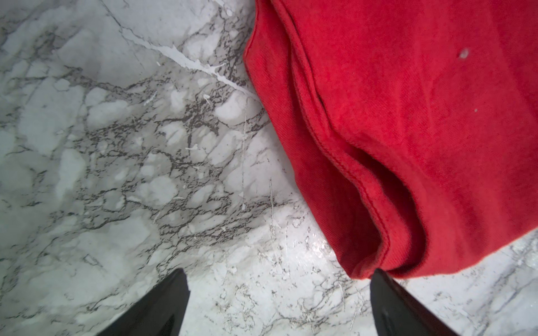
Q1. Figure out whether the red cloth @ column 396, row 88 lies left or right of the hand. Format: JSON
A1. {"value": "right"}

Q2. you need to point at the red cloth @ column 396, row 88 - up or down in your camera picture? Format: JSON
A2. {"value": "up"}

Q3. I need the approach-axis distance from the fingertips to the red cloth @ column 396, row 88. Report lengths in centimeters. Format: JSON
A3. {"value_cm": 8.7}

